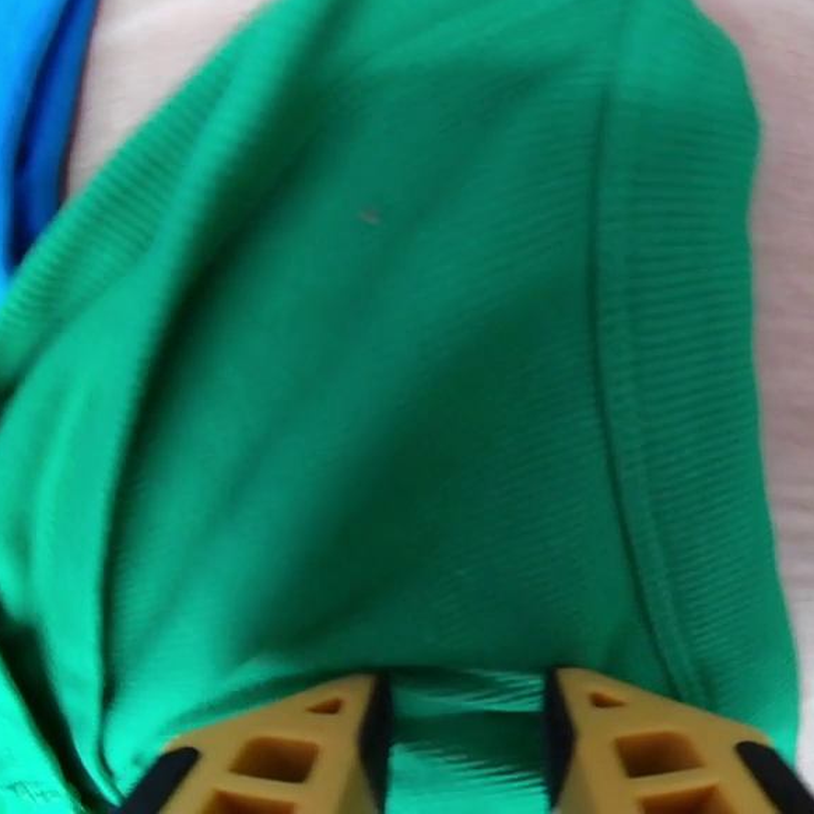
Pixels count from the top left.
lateral/vertical alignment correction for the green garment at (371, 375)
Answer:
left by 1.3 centimeters, then up by 5.3 centimeters
Looking at this frame, how far are the fingertips from the cloth at (13, 86)?
Answer:
12.7 centimeters
tcp to the green garment along the approach axis, how far
Answer:
1.0 centimeters
